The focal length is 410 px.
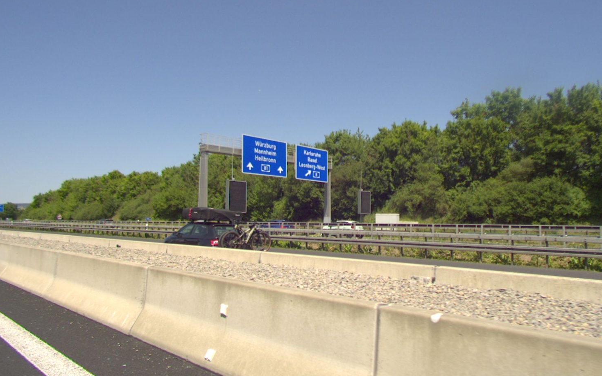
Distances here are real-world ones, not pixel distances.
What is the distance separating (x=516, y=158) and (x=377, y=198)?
1588 centimetres

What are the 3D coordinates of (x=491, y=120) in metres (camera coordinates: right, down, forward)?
(18.76, -6.46, 39.68)

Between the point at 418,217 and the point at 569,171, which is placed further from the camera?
the point at 418,217

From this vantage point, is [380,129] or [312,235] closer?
[312,235]

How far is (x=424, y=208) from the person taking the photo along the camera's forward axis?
43759 millimetres

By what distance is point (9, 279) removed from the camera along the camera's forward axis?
917cm

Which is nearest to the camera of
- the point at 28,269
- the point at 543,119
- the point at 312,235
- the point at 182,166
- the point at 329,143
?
the point at 28,269

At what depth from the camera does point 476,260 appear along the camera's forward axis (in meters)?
17.7

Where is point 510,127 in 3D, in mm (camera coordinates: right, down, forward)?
(23624, -6634, 45104)

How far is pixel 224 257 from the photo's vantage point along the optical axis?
8.34 m

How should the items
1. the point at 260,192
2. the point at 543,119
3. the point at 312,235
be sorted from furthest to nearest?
the point at 260,192
the point at 543,119
the point at 312,235

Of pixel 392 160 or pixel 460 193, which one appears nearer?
pixel 460 193

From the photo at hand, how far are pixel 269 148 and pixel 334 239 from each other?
61.9 feet

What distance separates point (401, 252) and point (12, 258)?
15.8 meters

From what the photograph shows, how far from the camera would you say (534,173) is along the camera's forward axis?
37855 millimetres

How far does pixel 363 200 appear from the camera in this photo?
44.2m

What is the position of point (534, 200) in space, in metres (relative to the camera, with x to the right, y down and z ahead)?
(20.26, 1.02, 34.46)

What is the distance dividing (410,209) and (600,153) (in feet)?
57.8

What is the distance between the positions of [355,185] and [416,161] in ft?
26.3

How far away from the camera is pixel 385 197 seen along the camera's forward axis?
166ft

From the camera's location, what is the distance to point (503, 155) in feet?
127

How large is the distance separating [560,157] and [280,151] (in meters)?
25.9

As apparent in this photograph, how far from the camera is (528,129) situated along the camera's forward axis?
38368 mm
